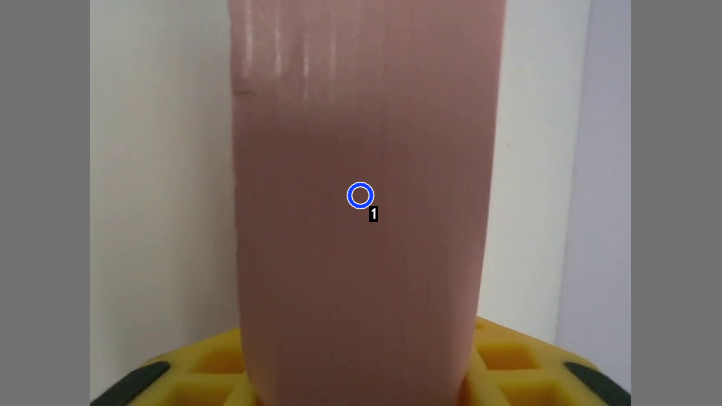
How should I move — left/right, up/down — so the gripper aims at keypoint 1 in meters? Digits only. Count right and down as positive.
(-0.001, -0.051)
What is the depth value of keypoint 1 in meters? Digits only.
0.053
